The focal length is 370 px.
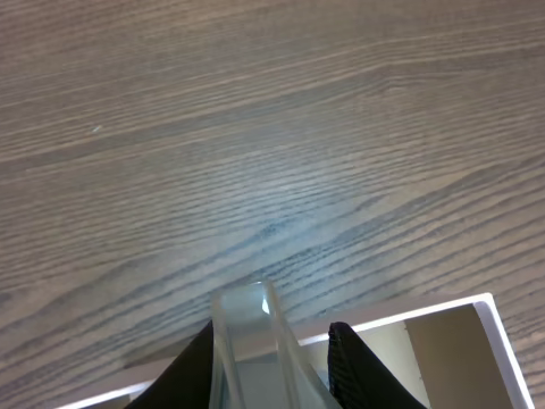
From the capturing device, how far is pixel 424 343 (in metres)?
0.229

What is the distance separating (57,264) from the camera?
9.82 inches

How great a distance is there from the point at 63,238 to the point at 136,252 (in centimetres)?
5.2

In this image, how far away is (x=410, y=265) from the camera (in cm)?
25.6

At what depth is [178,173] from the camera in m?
0.269

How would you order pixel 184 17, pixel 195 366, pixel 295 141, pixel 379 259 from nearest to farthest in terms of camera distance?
pixel 195 366 → pixel 379 259 → pixel 295 141 → pixel 184 17

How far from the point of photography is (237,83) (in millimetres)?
290

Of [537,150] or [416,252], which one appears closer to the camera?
[416,252]

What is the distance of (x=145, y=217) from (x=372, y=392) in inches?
8.94

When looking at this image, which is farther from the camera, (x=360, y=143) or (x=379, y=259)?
(x=360, y=143)

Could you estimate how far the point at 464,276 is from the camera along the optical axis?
25.4 centimetres

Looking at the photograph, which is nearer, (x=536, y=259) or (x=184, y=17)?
(x=536, y=259)

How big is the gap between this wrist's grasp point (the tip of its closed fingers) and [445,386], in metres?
0.165

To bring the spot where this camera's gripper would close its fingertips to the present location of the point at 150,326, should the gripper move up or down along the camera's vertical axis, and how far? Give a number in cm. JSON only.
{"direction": "down", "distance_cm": 4.5}

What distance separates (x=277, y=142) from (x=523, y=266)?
199mm

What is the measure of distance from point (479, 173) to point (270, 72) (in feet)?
0.589

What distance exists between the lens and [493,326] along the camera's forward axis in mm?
146

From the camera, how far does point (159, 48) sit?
0.973 feet

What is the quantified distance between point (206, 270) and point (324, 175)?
108 mm

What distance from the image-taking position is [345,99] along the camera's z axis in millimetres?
289

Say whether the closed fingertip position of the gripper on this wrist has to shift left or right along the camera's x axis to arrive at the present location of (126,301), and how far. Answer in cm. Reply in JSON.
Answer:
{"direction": "left", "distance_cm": 9.8}

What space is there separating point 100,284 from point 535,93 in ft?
1.196

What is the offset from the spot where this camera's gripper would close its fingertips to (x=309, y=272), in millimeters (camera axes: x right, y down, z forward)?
(24, 12, 158)

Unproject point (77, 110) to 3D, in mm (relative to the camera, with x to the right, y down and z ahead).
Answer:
(-146, -70, 280)

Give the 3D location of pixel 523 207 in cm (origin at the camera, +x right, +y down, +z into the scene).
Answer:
(18.9, 0.2, 26.9)

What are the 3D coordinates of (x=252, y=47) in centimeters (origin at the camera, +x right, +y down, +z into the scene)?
(-1.6, -12.8, 29.9)

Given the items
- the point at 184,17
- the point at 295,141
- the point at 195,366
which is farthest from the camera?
the point at 184,17
